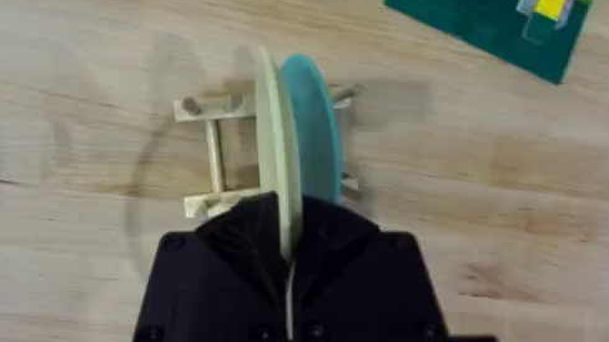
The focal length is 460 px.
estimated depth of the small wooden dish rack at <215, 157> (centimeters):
32
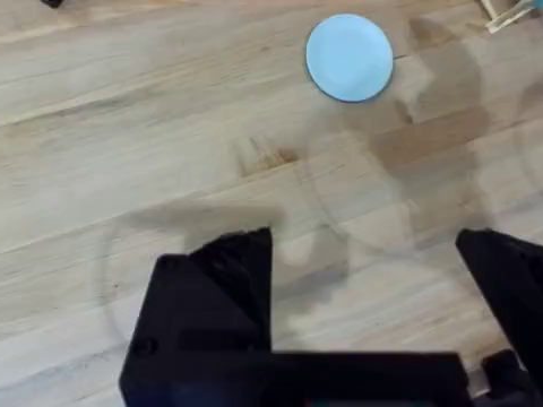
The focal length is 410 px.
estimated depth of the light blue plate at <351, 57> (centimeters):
53
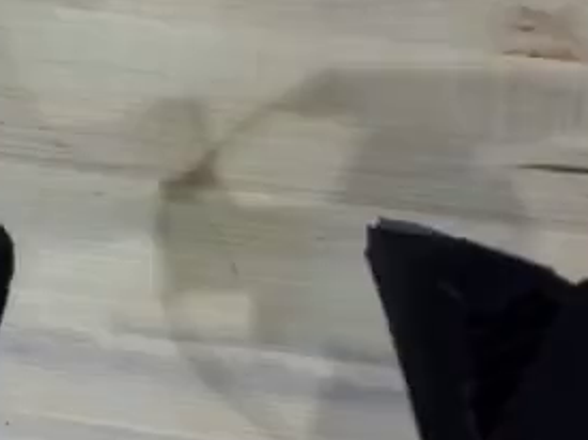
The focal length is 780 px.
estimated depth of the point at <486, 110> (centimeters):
44
